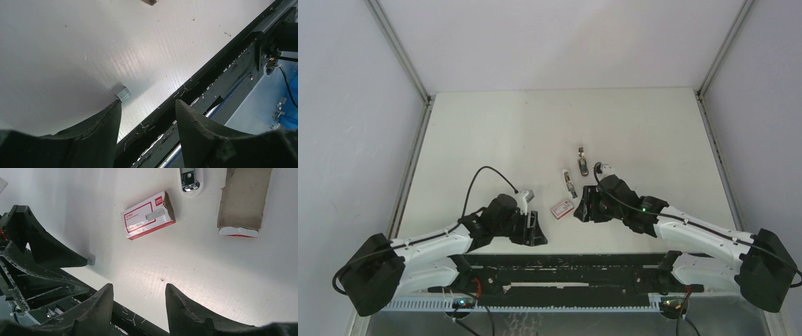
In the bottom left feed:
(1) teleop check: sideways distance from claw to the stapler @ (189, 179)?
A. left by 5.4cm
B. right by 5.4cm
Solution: B.
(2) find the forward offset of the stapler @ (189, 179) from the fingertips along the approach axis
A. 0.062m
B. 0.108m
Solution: B.
